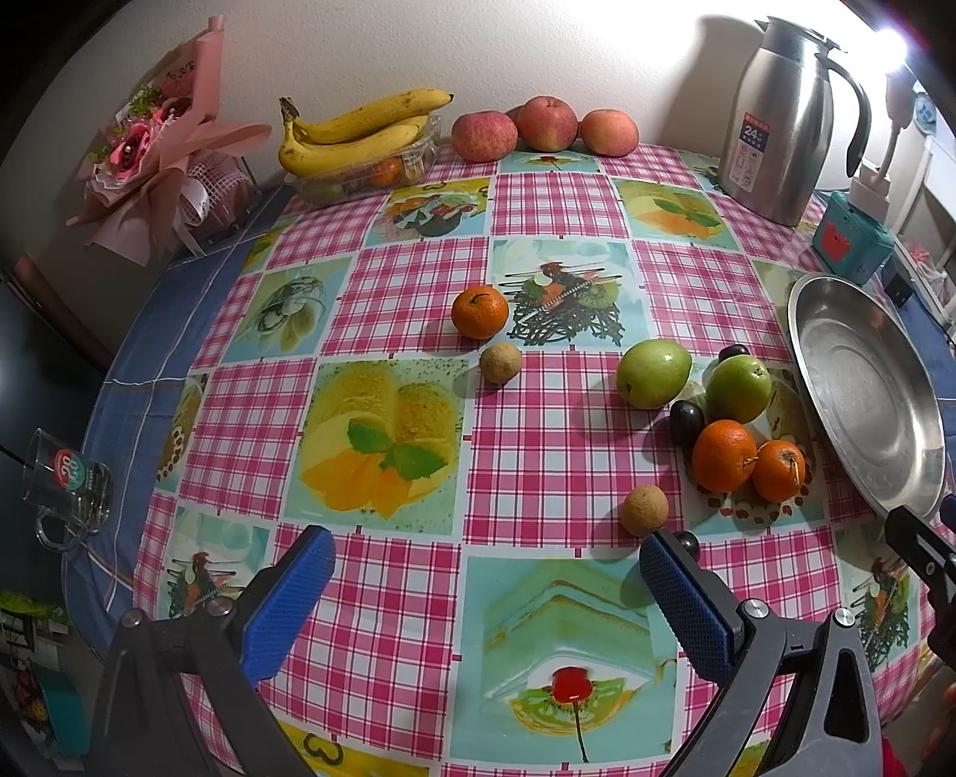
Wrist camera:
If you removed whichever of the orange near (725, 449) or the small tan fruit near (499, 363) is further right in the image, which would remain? The small tan fruit.
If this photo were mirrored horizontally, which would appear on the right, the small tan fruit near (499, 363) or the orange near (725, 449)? The small tan fruit.
